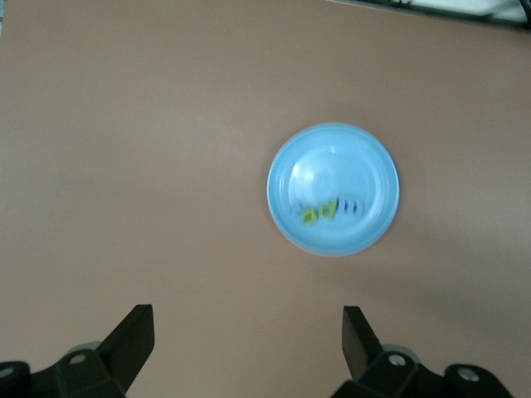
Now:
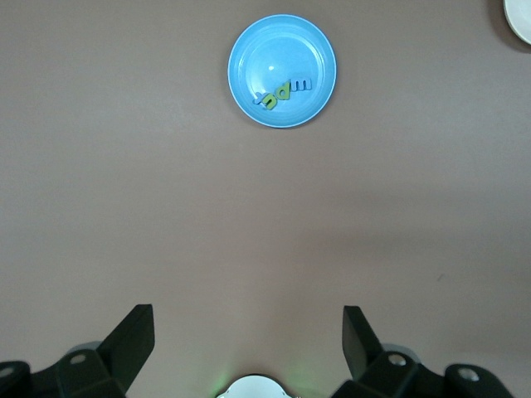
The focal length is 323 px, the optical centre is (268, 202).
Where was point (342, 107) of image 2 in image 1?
[393, 246]
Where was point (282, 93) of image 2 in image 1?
[326, 211]
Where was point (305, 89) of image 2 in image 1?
[355, 214]
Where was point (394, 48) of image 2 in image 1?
[477, 195]
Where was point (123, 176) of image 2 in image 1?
[130, 247]
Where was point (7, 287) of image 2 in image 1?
out of view
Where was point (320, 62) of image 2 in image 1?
[380, 190]
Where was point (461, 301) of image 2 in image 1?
out of view
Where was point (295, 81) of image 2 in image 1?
[345, 202]
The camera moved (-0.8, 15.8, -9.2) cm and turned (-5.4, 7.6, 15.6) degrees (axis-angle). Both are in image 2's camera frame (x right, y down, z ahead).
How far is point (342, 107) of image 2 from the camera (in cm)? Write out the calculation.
In image 1: (393, 246)
Lens distortion: small
Corrected for the turn = (393, 246) rotated by (5.4, -7.6, -15.6) degrees = (349, 187)
Shift in y = 187 - 107 = 80 px
Pixels from centre = 187 - 202 = -15 px
Depth = (focal length * move down - pixels from centre * move ahead) / shift = (323 * 15.8 - (-15) * (-9.2)) / 80 = (5103.4 - 138) / 80 = 4965.4 / 80 = 62.1 cm
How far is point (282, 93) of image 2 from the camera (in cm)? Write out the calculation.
In image 1: (326, 211)
Lens distortion: small
Corrected for the turn = (326, 211) rotated by (5.4, -7.6, -15.6) degrees = (279, 171)
Shift in y = 171 - 93 = 78 px
Pixels from centre = 171 - 202 = -31 px
Depth = (focal length * move down - pixels from centre * move ahead) / shift = (323 * 15.8 - (-31) * (-9.2)) / 78 = (5103.4 - 285.2) / 78 = 4818.2 / 78 = 61.8 cm
